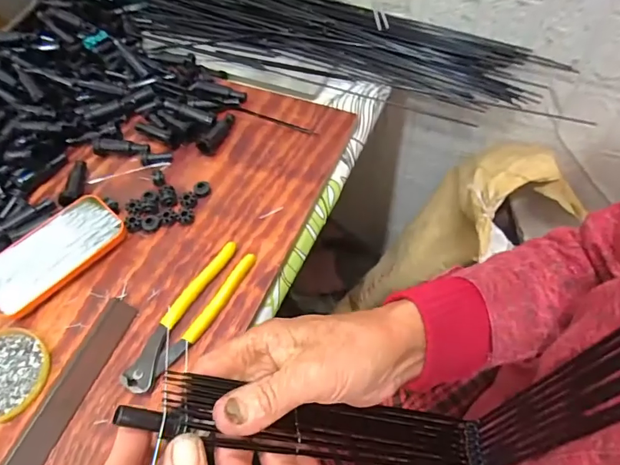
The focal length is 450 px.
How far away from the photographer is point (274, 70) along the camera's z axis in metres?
0.655

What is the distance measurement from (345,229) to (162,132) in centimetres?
73.5

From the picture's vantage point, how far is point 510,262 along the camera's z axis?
0.334 meters

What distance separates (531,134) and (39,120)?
74.1 cm

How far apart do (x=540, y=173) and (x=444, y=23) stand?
0.874 feet

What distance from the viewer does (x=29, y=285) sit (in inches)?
17.85

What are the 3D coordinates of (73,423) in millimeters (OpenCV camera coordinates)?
(-208, 168, 391)

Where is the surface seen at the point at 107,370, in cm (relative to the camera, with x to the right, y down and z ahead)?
(-18.9, 12.9, 41.5)

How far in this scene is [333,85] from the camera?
2.087ft

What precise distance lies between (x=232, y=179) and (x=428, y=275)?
39.7 cm

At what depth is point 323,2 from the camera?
70.5 cm

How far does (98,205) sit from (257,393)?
0.346m

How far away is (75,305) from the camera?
0.451 meters

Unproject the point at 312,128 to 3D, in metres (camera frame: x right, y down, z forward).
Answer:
(0.004, -0.135, 0.576)

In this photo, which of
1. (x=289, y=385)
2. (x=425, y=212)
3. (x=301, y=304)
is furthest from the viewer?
(x=301, y=304)

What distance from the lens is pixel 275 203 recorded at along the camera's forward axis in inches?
20.10

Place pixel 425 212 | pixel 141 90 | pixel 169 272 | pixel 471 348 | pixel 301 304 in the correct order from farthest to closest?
1. pixel 301 304
2. pixel 425 212
3. pixel 141 90
4. pixel 169 272
5. pixel 471 348

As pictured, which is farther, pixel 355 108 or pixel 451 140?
pixel 451 140

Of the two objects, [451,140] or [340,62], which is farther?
[451,140]

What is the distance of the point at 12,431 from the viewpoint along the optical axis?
1.277 feet

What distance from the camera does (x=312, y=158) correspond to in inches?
21.47

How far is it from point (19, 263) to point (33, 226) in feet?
0.156

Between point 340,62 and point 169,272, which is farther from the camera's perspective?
point 340,62
